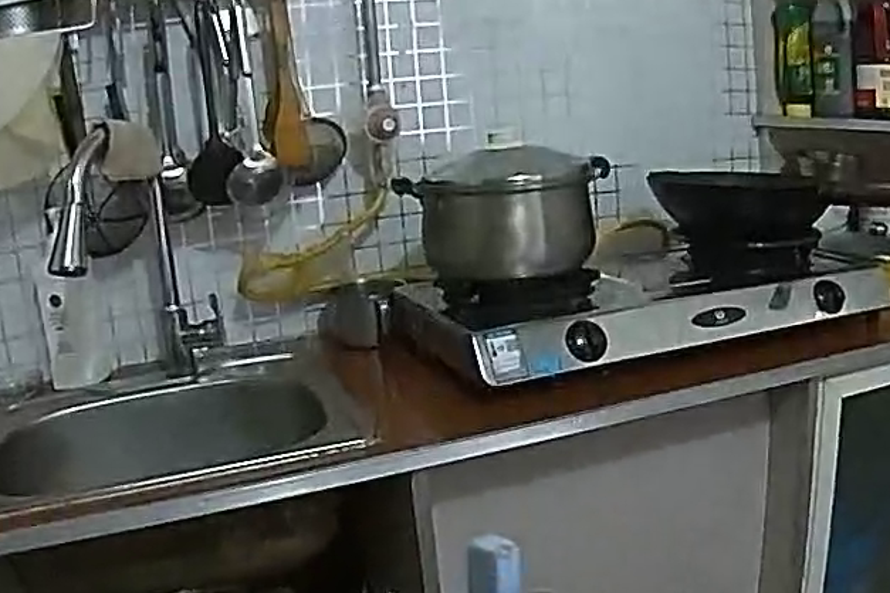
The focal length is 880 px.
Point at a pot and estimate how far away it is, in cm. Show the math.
Position in the image: (504, 213)
Edge pixels: (499, 148), (510, 281)
Size in the image = sqrt((510 - 499)^2 + (281 - 148)^2) = 133 px
True size: about 18.2 cm
Depth = focal length * true size / size in the image = 880 * 18.2 / 133 = 120.4 cm
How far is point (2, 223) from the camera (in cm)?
123.0
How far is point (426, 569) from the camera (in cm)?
102.7
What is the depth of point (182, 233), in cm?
130.0
